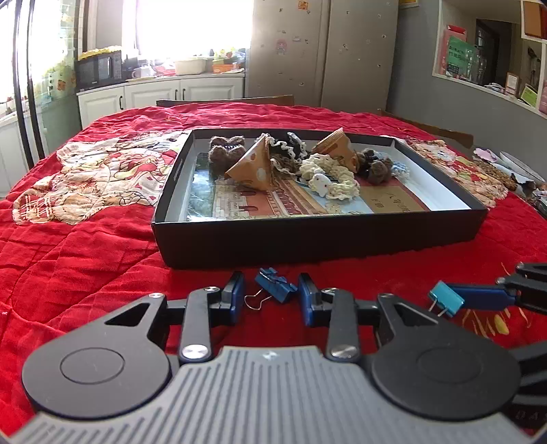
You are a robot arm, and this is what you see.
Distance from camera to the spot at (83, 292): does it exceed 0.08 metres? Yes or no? yes
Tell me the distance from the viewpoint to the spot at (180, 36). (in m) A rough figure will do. 1.71 metres
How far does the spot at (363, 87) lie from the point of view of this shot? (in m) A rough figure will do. 1.38 metres
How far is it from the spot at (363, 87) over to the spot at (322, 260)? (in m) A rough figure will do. 1.55 metres
